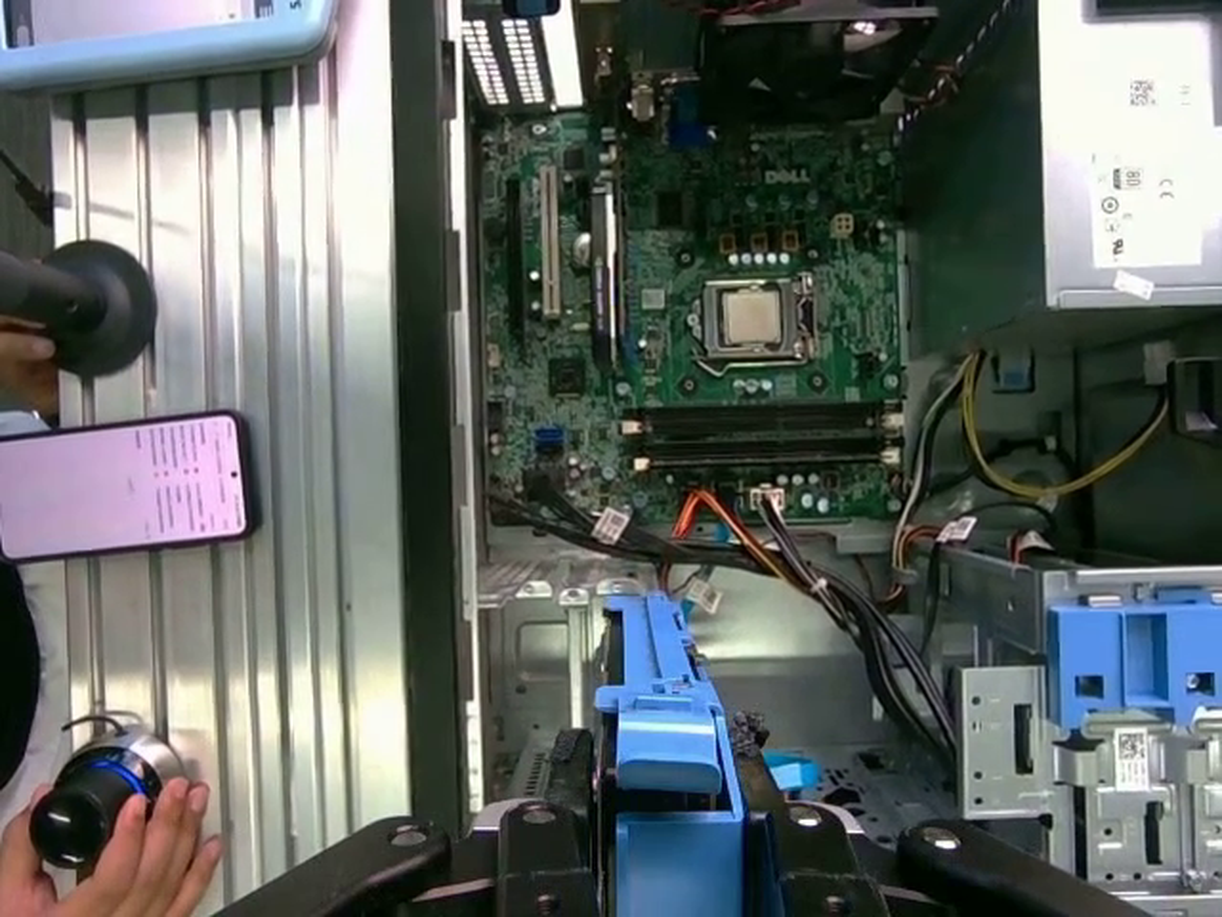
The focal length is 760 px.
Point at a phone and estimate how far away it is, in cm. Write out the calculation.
Location: (163, 482)
Edge pixels: (118, 424), (131, 549)
Span in the image = √((131 − 118)² + (549 − 424)²) = 126 px
True span ≈ 7.7 cm
Distance = focal length × true span / span in the image = 760 × 7.7 / 126 = 46.4 cm
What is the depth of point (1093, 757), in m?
0.29
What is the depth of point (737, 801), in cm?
12.6
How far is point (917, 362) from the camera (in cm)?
45.3
